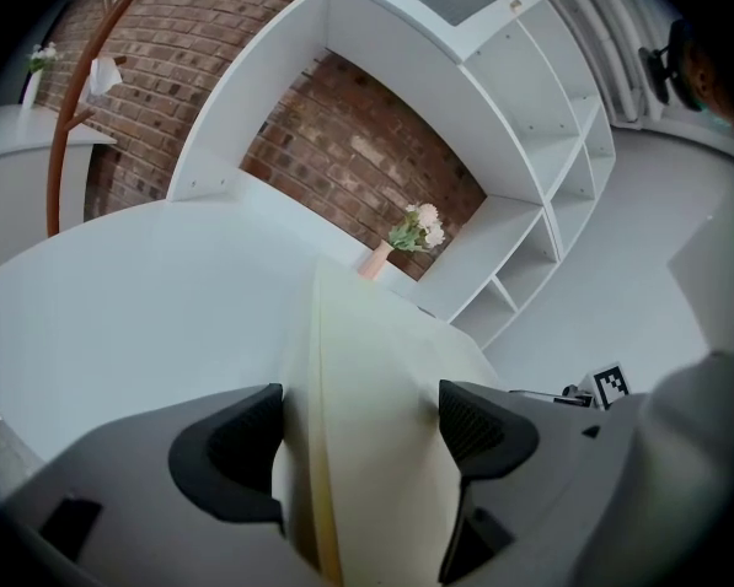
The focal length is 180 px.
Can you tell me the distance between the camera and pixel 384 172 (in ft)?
1.783

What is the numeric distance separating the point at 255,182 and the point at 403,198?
0.473 m

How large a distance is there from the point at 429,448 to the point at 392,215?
654mm

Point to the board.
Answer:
(378, 380)

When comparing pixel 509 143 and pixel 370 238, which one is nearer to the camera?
pixel 509 143

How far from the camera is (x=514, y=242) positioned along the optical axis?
1.385ft

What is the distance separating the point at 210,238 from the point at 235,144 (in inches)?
10.94

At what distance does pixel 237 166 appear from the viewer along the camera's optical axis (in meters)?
0.387

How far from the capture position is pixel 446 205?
0.641 metres

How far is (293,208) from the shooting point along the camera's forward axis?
479 millimetres

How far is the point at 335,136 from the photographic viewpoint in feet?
1.503

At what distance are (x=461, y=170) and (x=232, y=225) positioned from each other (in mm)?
747

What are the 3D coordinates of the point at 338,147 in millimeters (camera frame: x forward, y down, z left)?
(479, -446, 84)

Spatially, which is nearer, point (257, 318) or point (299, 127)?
point (257, 318)

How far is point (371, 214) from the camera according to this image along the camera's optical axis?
61.0 centimetres

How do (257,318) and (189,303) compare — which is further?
(257,318)

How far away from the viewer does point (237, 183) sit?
0.406 meters

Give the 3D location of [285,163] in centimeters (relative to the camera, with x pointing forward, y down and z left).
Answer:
(47.1, -39.7, 24.5)
